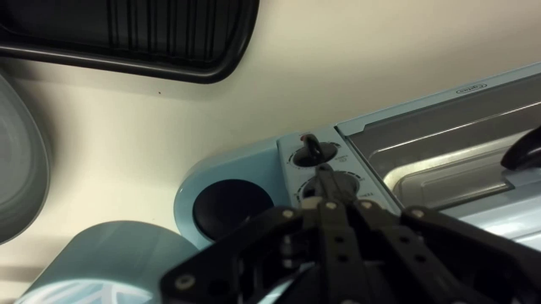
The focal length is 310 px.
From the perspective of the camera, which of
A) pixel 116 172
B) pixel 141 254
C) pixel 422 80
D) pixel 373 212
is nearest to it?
pixel 373 212

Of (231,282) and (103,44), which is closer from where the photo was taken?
(231,282)

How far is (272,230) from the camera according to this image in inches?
4.31

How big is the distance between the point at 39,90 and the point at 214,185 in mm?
206

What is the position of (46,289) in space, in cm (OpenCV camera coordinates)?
(-11.9, 7.3, 16.5)

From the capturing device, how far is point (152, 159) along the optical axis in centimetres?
36.4

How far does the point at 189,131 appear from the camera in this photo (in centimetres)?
35.1

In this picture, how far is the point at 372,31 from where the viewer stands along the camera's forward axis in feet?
1.04

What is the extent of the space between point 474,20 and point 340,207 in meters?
0.30

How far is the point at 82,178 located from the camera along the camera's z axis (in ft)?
1.21

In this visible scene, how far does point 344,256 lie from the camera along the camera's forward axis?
0.09 meters

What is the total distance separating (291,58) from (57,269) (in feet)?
0.86

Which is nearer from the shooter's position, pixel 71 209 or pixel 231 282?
pixel 231 282

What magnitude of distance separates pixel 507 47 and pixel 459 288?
0.36 meters

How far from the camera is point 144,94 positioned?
0.33 meters

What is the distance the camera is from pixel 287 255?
4.83 inches

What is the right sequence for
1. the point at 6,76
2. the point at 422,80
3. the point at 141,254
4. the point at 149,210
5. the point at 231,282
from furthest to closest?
1. the point at 149,210
2. the point at 422,80
3. the point at 6,76
4. the point at 141,254
5. the point at 231,282

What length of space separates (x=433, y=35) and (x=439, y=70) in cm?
3.8

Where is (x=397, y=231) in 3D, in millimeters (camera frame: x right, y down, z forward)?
(41, 26, 102)

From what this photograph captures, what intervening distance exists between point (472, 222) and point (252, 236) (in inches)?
4.63

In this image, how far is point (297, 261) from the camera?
0.12 meters

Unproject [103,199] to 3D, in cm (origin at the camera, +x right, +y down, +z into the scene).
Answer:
(-20.8, 5.8, 38.3)

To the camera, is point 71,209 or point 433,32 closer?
point 433,32
